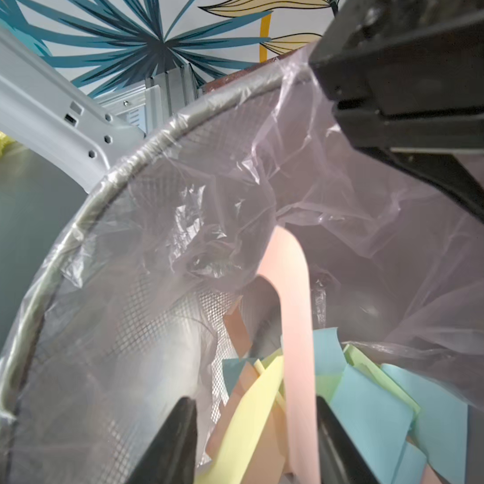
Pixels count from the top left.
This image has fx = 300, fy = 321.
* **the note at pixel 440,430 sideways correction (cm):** 13 right
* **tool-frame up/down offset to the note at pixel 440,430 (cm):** 11 down
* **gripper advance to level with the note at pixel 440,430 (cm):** 7
